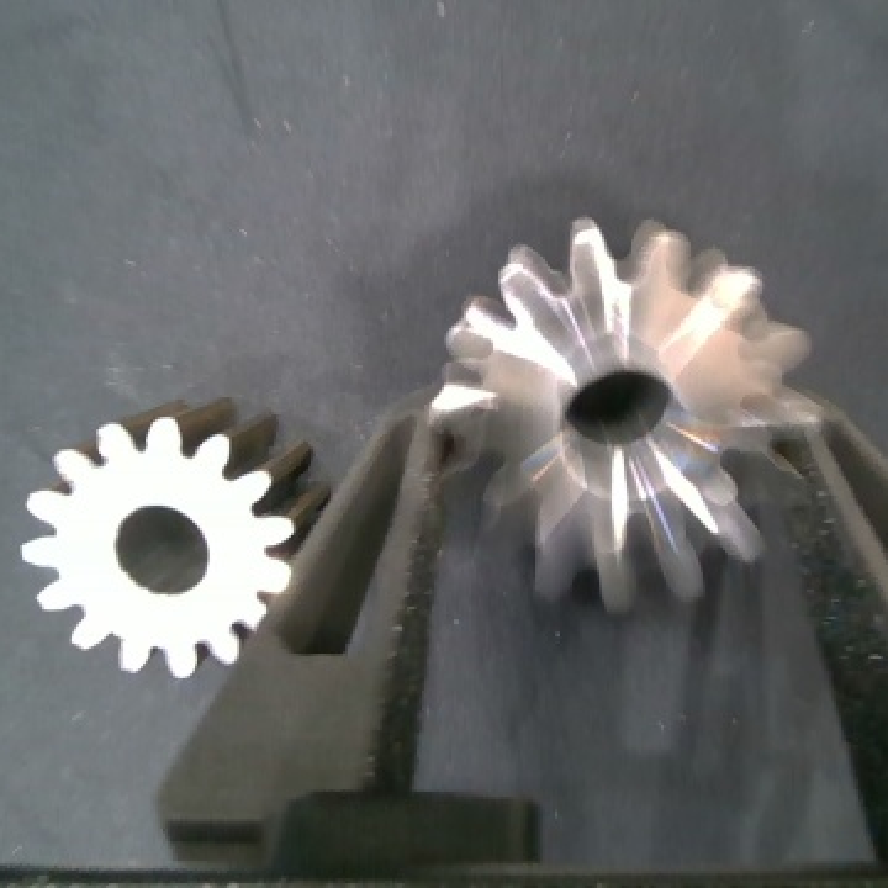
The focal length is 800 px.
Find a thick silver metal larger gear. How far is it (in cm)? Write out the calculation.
Pixel: (612, 373)
Edge pixels: (557, 593), (668, 232)
Size in the image = √((668 − 557)² + (593 − 232)²) = 378 px
Real size ≈ 5.1 cm
Depth = focal length × real size ÷ size in the image = 800 × 5.1 ÷ 378 = 10.8 cm
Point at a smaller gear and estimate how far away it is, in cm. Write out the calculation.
Pixel: (168, 538)
Edge pixels: (111, 635), (228, 401)
Size in the image = √((228 − 111)² + (635 − 401)²) = 262 px
Real size ≈ 4.3 cm
Depth = focal length × real size ÷ size in the image = 800 × 4.3 ÷ 262 = 13.1 cm
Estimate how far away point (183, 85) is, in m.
0.134
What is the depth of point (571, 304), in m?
0.104
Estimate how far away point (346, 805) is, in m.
0.060
